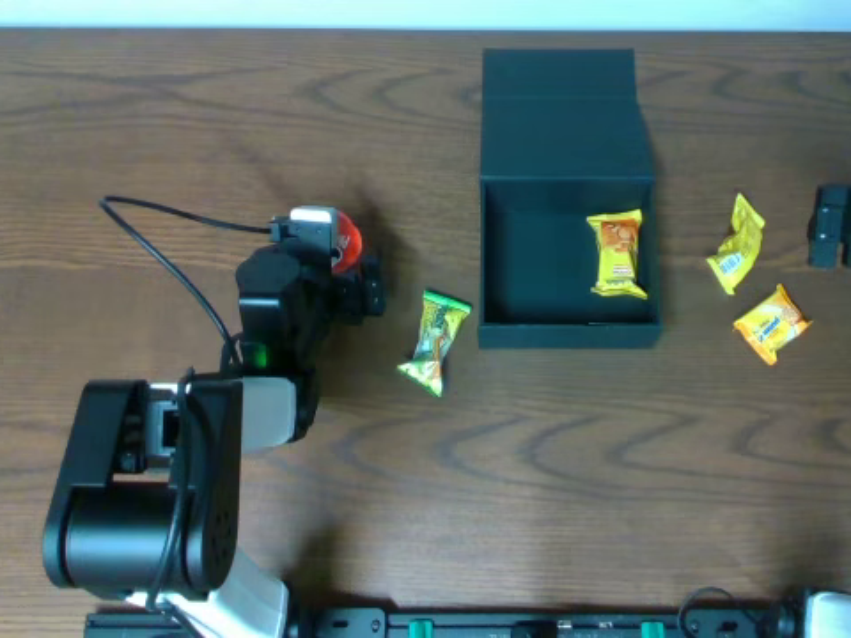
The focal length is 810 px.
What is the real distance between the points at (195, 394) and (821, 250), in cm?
48.9
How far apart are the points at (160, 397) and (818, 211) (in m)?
0.512
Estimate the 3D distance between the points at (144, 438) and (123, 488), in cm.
4.9
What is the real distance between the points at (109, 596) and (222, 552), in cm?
7.6
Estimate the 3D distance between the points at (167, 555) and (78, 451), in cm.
8.5
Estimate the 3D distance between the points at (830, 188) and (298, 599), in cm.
57.6
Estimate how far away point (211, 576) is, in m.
0.468
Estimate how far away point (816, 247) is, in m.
0.665
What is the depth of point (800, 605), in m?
0.695
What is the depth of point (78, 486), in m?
0.472
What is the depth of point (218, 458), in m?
0.476
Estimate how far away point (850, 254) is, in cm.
63.8
